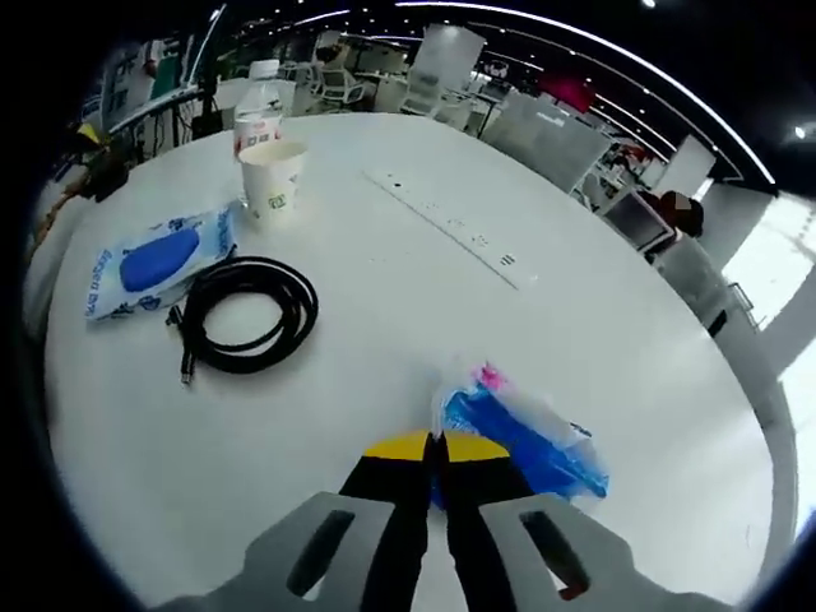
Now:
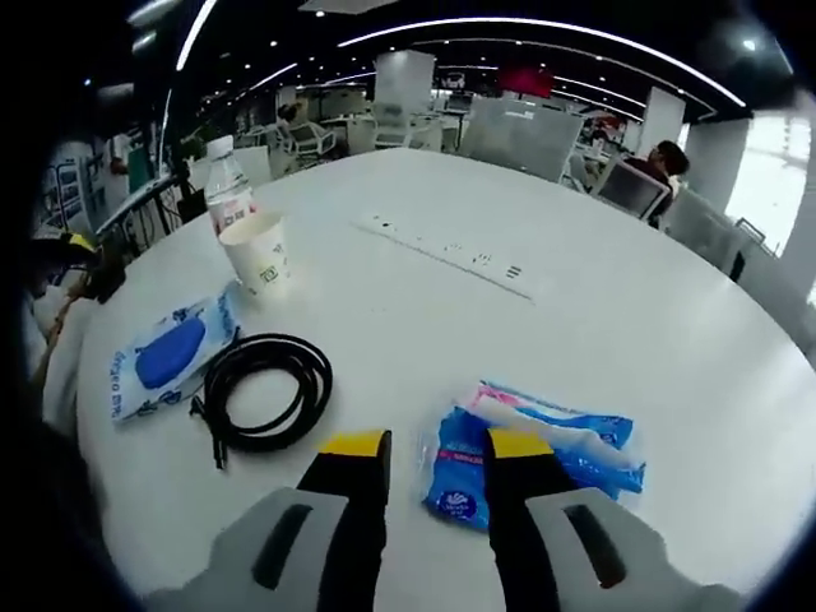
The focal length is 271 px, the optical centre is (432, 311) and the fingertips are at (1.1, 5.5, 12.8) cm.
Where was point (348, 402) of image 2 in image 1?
[327, 340]
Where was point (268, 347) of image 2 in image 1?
[259, 271]
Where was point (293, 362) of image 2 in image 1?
[282, 291]
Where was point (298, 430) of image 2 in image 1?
[273, 357]
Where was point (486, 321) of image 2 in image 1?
[473, 298]
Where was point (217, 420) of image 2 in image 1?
[193, 333]
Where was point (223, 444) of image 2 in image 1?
[193, 358]
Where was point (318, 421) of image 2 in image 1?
[294, 352]
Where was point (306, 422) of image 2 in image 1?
[282, 351]
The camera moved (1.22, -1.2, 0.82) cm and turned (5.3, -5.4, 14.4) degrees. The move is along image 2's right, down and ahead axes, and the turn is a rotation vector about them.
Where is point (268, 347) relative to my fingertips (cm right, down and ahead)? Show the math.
Match in image 1: (259, 271)
Lens distortion: too large to triangulate
Estimated depth ≈ 20.2 cm
Right of the camera ≈ -14.3 cm
Down from the camera ≈ 3.1 cm
Offset = (right, down, depth) - fingertips = (-14.3, 3.1, 20.2) - (1.1, 5.5, 12.8) = (-15.4, -2.4, 7.4) cm
Would closing now pinch that exact spot? no
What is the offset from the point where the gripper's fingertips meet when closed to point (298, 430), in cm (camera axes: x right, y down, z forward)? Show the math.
Match in image 1: (273, 357)
Lens distortion: too large to triangulate
Estimated depth ≈ 15.4 cm
Right of the camera ≈ -9.1 cm
Down from the camera ≈ 8.0 cm
Offset = (right, down, depth) - fingertips = (-9.1, 8.0, 15.4) - (1.1, 5.5, 12.8) = (-10.2, 2.5, 2.6) cm
Would closing now pinch that exact spot? no
